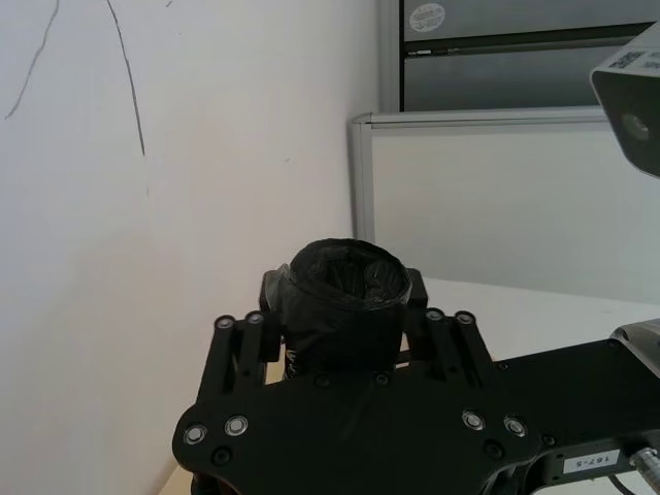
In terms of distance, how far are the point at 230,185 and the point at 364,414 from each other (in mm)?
298

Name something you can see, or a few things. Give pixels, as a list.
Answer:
- roll [345, 299]

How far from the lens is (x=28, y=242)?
0.208m

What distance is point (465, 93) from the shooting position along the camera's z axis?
81.0cm

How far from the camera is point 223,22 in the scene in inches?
13.20

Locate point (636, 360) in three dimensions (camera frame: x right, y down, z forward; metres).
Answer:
(0.118, 0.043, 0.153)

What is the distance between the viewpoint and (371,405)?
0.430 feet

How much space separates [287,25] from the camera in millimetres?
445

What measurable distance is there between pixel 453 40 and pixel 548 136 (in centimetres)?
26.4

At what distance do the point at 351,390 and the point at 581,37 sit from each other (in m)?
0.835

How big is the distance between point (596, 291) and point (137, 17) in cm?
85.1

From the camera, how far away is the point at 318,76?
1.824 feet

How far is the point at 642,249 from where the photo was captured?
0.717m

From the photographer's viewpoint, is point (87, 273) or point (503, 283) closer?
point (87, 273)

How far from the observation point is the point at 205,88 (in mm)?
327

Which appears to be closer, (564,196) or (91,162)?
(91,162)

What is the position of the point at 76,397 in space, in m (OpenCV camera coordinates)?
(-0.156, 0.092, 0.249)

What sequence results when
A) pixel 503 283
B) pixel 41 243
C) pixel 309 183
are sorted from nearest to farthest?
1. pixel 41 243
2. pixel 309 183
3. pixel 503 283
